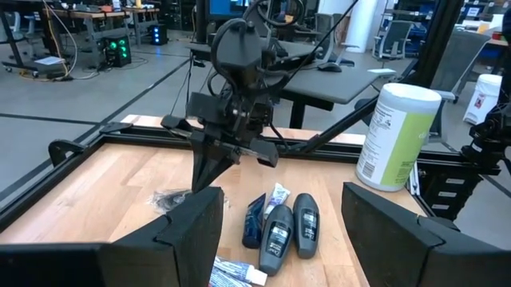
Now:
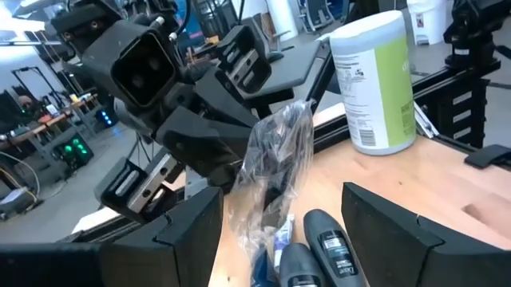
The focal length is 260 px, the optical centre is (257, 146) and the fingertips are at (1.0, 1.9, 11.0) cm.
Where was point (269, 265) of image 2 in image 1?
[262, 211]
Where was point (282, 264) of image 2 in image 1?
[270, 214]
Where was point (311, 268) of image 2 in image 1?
[289, 223]
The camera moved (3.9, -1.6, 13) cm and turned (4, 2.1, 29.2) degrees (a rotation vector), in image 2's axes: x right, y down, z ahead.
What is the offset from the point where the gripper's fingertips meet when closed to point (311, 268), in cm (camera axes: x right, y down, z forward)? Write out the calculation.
Same point in image 1: (289, 223)
Lens distortion: small
Corrected for the turn = (289, 223) rotated by (-4, -2.1, -29.2) degrees = (319, 218)
Disparity in y = 218 - 268 = -50 px
Pixels from centre = 218 - 146 = 72 px
Depth = (focal length * move down - pixels from centre * move ahead) / disparity = (260 * (-1.6) - 72 * 13) / (-50) = (-416 - 936) / (-50) = -1352 / (-50) = 27.0 cm
Right of the camera ~ 5.7 cm
Down from the camera ~ 12.8 cm
From the fingertips = (right, down, depth) - fingertips = (5.7, 12.8, 27.0) - (1.0, 1.9, 11.0) = (4.7, 10.9, 16.0) cm
Between the fingers? no
